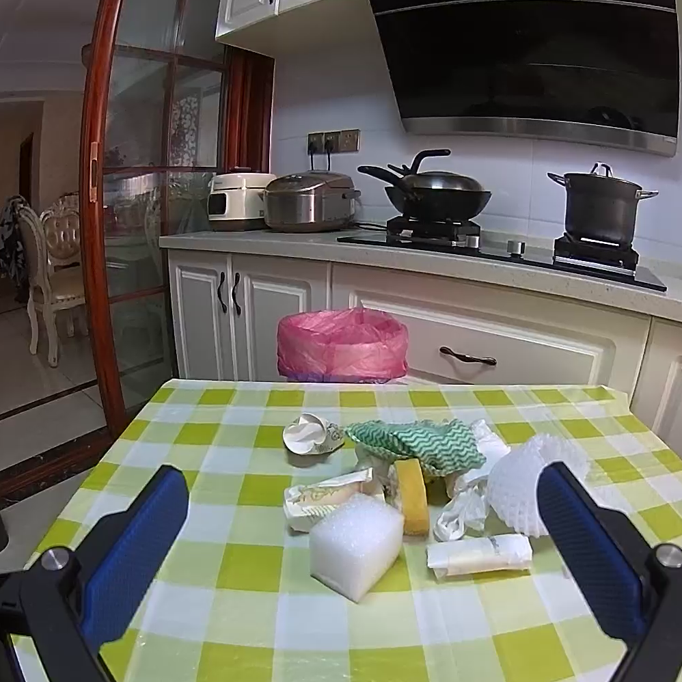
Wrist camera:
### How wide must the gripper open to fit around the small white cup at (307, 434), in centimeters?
Around 5.1 centimeters, I'd say.

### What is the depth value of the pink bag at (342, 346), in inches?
Around 27.3 inches.

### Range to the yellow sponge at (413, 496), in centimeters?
Looks like 36.7 centimeters.

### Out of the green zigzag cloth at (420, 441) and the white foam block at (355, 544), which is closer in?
The white foam block is in front.

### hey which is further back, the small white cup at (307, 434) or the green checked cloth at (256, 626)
The more distant is the small white cup.

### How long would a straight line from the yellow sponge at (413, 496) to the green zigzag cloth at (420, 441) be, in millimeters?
Close to 57 millimeters.

